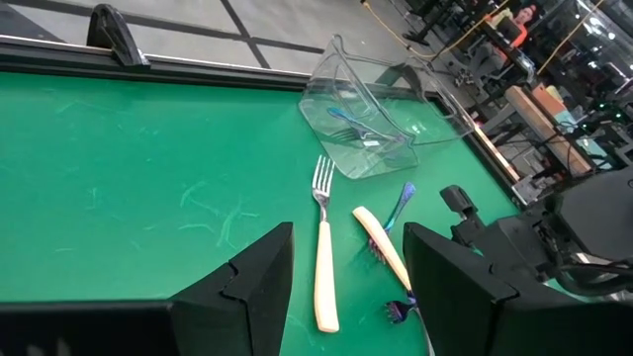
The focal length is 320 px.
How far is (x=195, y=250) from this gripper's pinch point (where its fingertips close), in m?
0.185

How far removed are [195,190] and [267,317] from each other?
23.4 centimetres

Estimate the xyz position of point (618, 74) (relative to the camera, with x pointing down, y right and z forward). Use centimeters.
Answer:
(-112.4, 315.3, 334.7)

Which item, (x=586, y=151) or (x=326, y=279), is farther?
(x=586, y=151)

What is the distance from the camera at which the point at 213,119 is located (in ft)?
1.135

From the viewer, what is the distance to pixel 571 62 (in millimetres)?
3553

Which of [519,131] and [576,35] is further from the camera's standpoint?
[576,35]

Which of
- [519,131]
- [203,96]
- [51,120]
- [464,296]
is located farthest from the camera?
[519,131]

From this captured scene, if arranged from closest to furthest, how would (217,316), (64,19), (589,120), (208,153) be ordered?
(217,316) → (208,153) → (64,19) → (589,120)

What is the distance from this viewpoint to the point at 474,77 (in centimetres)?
394.3

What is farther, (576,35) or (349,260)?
(576,35)

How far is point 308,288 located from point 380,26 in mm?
4099

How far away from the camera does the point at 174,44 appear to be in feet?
5.338

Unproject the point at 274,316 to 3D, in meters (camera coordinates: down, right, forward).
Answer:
(0.034, -0.011, 0.079)

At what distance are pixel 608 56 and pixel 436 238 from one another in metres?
4.724

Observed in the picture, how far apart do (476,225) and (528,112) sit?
70.31 inches

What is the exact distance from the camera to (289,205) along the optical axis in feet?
1.108

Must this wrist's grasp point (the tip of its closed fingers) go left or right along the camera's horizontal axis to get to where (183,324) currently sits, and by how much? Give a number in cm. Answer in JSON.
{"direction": "left", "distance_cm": 2.6}

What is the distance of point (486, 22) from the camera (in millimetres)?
3627

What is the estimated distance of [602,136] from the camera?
6.825 ft

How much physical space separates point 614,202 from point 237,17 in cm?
232.0

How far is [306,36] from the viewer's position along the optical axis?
254.4cm

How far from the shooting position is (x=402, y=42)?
12.933 feet

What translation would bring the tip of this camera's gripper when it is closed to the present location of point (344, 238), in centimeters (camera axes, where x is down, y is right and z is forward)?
(4.5, 1.7, 24.5)

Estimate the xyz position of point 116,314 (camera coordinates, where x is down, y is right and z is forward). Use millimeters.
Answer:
(15, -23, 35)

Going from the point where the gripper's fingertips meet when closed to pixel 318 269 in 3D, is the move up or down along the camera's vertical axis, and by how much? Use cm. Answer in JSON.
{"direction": "down", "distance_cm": 6.4}
